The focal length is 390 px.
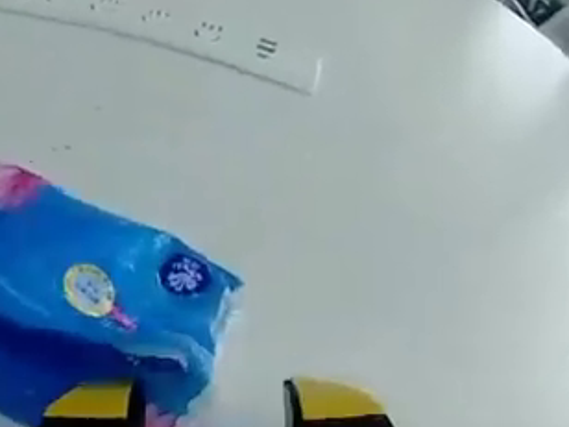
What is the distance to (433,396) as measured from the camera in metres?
0.17

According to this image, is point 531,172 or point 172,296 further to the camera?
point 531,172

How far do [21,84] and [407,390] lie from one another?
26.6 cm

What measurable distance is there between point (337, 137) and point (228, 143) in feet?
0.23

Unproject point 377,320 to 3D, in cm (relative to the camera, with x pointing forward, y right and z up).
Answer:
(17.9, 4.6, -5.0)

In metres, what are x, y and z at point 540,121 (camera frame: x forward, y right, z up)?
(0.380, 0.307, 0.105)

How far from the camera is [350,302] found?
180mm

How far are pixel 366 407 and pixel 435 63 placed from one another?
0.34 m

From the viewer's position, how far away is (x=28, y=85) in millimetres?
183

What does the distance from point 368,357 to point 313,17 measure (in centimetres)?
27.5

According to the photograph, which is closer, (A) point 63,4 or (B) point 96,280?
(B) point 96,280

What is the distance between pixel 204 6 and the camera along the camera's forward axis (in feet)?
0.89

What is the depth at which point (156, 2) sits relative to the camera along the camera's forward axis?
0.26m

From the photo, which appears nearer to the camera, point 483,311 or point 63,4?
point 483,311

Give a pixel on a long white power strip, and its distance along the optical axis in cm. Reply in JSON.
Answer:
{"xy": [154, 23], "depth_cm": 24.3}

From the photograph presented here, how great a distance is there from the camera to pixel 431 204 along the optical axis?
23.3cm

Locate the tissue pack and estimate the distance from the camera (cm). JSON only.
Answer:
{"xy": [60, 296], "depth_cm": 9.9}

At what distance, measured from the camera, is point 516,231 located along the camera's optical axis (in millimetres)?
253

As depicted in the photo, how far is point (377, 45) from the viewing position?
0.32 meters
